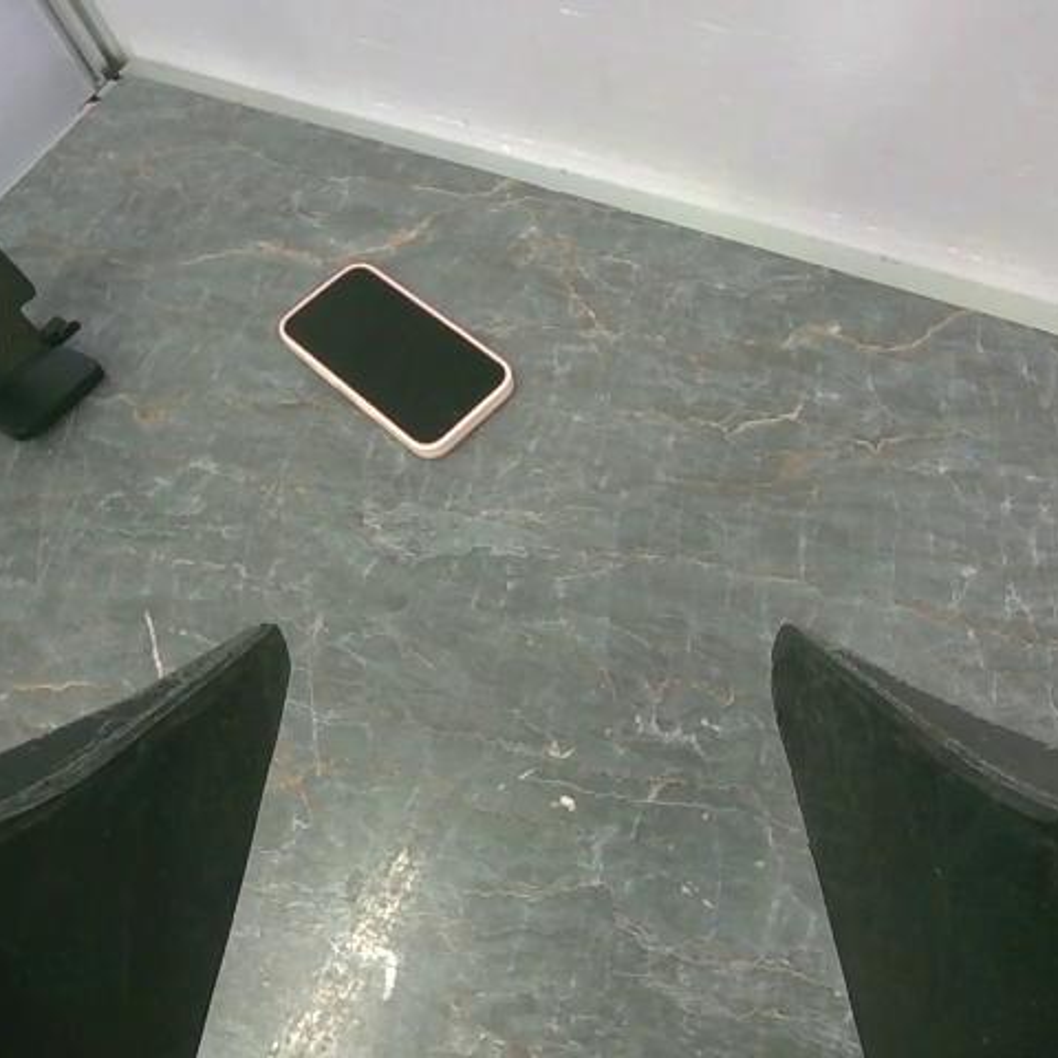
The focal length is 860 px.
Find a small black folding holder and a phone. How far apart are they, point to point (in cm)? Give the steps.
Small black folding holder: at (5, 373), depth ≈ 51.0 cm
Phone: at (406, 364), depth ≈ 51.3 cm
Gap across the image ≈ 24.0 cm
Depth gap = 51.3 - 51.0 = 0.3 cm
Total distance = √(gap across the image² + depth gap²) = √(24.0² + 0.3²) = 24.0 cm
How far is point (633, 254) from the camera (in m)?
0.545
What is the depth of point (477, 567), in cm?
46.0
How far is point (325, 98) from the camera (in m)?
0.653
